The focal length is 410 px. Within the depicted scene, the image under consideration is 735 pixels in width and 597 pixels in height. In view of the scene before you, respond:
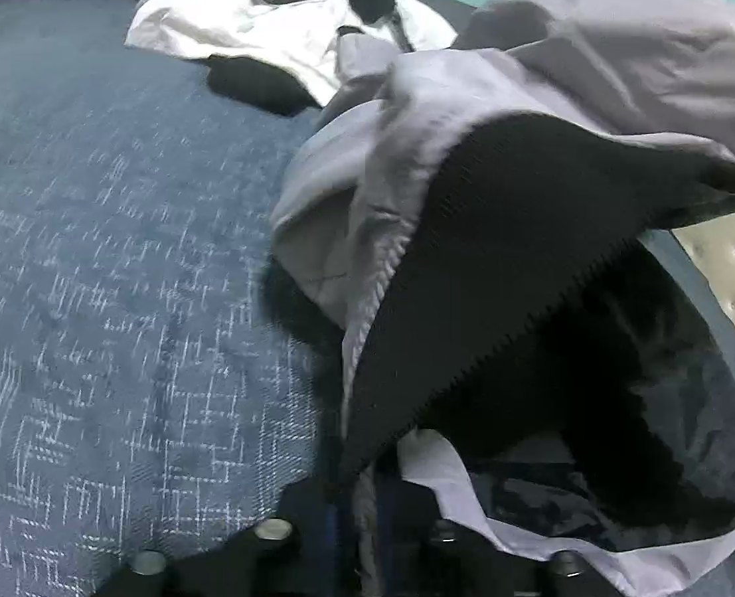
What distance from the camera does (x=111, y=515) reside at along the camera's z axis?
0.326 ft

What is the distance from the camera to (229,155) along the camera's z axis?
257mm

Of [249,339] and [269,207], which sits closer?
[249,339]

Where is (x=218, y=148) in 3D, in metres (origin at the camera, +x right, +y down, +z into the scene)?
(-0.102, -0.106, 0.257)

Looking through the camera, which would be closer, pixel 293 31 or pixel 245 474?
pixel 245 474

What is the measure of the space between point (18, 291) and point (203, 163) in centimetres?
14.5

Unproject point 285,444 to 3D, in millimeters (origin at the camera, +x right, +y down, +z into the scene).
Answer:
(-31, 55, 146)

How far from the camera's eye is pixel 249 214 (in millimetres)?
224

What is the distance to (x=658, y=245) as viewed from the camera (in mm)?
765

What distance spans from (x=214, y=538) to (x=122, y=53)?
454 millimetres

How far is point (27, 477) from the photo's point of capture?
3.56 inches

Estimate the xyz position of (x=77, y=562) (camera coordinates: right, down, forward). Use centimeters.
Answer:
(-9.2, 8.1, 8.3)

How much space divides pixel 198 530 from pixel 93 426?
0.171ft

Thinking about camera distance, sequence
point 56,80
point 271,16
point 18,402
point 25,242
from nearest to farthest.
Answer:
point 18,402
point 25,242
point 56,80
point 271,16

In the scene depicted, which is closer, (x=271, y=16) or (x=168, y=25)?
(x=168, y=25)

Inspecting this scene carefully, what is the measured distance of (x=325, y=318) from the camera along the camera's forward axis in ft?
0.641

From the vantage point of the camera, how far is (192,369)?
14.7 centimetres

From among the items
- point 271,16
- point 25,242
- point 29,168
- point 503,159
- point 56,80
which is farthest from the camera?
point 271,16

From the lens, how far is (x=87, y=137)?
0.681ft

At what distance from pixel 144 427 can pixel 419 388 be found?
10.0 cm

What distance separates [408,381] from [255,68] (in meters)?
0.365

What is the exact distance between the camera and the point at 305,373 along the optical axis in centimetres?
17.1

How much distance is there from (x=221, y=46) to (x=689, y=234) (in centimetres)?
114.5
